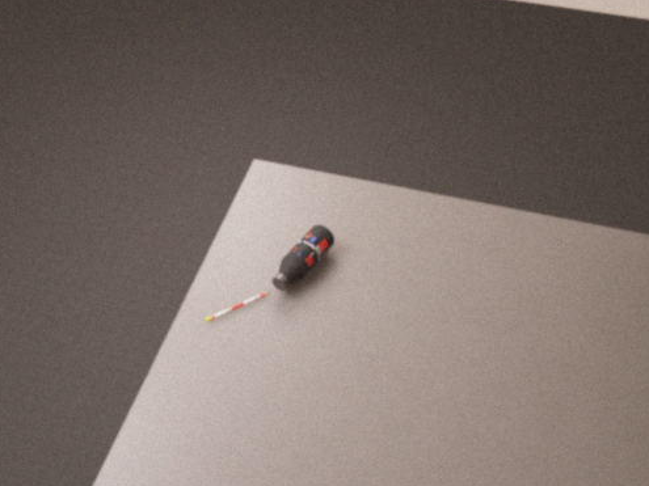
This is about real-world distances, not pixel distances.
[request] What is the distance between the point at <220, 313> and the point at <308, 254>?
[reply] 8 inches
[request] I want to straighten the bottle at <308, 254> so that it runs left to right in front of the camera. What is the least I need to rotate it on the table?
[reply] 59 degrees
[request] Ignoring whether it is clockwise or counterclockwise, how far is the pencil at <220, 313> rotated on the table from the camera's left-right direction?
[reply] 35 degrees
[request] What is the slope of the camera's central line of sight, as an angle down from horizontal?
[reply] 44 degrees
